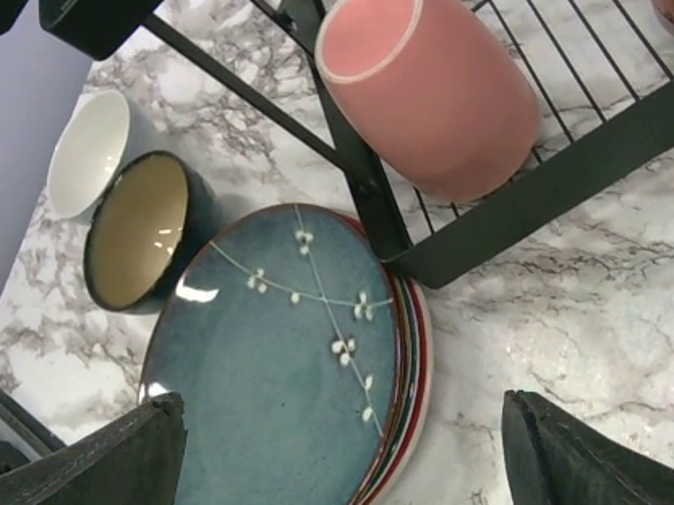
To find the dark bowl at (156, 217) in a copy of this photo flipped top-to-bottom, should you look on the left or right?
A. right
B. left
Answer: B
If the camera pans steadily, which direction, left or right, keeps the dark bowl at (156, 217) in view the longest?
A. right
B. left
Answer: B
